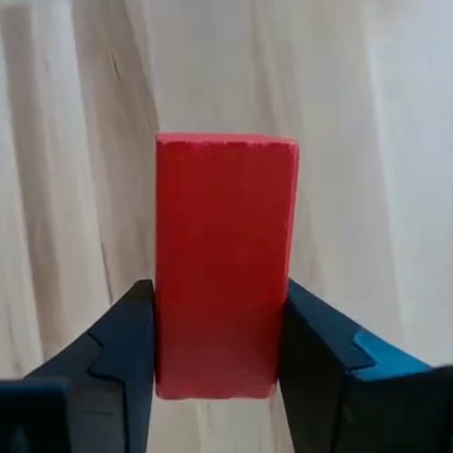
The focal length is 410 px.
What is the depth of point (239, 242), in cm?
8.5
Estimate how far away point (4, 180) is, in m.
0.24
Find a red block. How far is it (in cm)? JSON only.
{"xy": [227, 183], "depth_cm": 8.2}
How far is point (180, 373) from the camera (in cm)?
9.3
